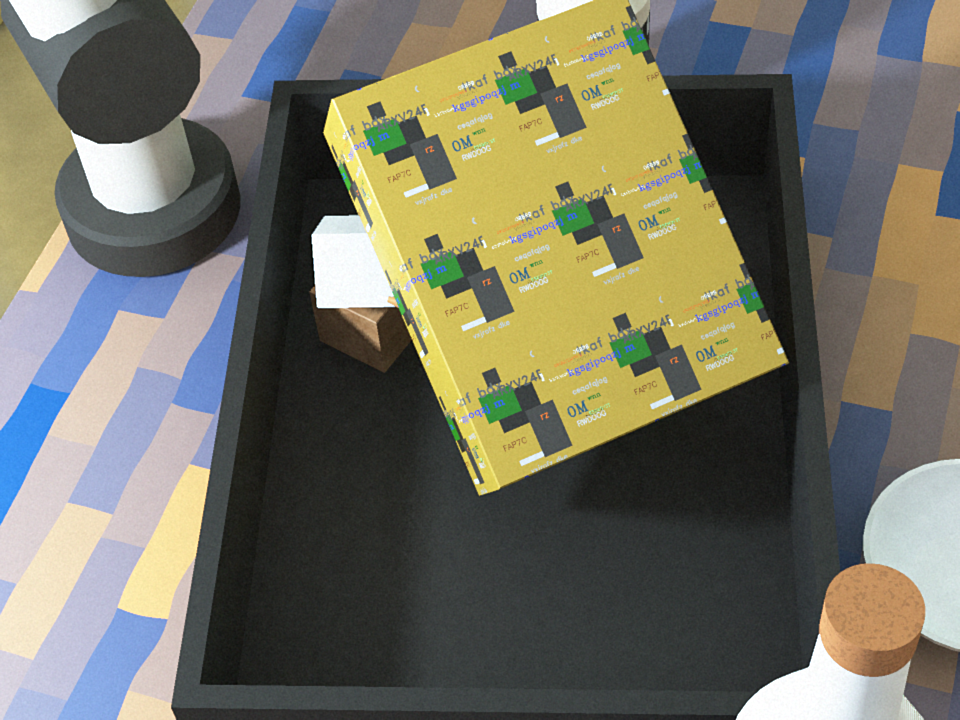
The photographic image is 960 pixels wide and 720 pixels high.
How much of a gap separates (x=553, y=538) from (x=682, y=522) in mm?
67

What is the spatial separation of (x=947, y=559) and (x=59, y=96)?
51.4cm

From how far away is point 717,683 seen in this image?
830 millimetres

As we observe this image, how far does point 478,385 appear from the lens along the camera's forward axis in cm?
80.8

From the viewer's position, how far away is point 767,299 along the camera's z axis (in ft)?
3.192

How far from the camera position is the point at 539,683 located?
32.90 inches

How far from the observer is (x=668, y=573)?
2.850 feet

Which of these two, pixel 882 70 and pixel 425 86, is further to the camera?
pixel 882 70

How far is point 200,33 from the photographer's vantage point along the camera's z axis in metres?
1.142

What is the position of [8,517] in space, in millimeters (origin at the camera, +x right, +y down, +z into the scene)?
(-253, 84, 916)

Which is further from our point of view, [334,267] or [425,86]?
[334,267]

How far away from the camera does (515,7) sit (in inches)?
44.89

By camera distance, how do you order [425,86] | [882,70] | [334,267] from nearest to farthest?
1. [425,86]
2. [334,267]
3. [882,70]

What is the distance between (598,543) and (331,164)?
0.306 meters

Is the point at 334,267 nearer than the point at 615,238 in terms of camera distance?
No

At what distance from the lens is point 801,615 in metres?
0.837

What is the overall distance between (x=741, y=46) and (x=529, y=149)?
330 mm

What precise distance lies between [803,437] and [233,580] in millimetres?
286

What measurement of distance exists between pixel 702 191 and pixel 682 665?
0.762 ft

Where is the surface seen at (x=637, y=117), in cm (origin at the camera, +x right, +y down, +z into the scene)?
(7.7, -11.9, 83.7)

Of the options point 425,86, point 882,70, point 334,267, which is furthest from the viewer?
point 882,70

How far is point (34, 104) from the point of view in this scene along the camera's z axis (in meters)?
2.032

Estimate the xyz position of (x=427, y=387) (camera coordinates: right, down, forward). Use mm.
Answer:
(-29, 15, 949)
